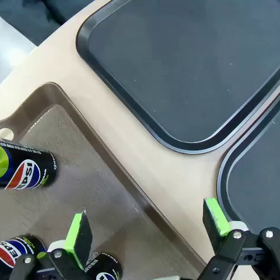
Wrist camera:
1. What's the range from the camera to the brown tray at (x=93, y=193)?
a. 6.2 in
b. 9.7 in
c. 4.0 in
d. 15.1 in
b
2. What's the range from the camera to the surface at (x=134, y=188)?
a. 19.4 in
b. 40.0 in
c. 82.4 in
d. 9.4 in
d
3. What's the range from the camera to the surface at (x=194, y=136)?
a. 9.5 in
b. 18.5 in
a
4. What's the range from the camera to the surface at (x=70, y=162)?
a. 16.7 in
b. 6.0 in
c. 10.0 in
c
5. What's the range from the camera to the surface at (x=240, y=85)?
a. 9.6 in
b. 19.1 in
a
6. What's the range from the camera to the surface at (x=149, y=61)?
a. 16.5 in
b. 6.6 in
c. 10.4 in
c
